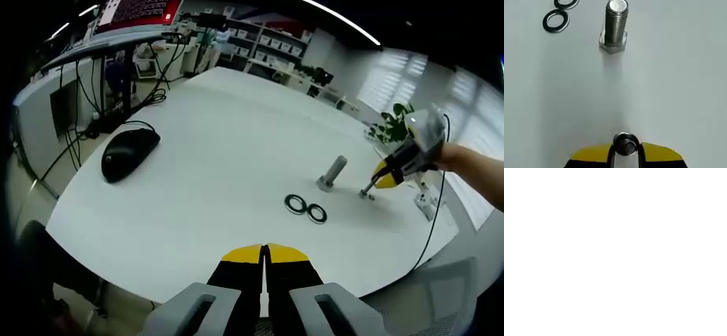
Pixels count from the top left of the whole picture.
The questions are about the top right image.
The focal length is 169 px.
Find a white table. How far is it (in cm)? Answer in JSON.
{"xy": [713, 39], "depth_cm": 21.1}
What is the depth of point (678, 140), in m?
0.164
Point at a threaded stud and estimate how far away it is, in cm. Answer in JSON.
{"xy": [615, 24], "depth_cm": 14.6}
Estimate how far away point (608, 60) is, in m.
0.187
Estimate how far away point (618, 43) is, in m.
0.180
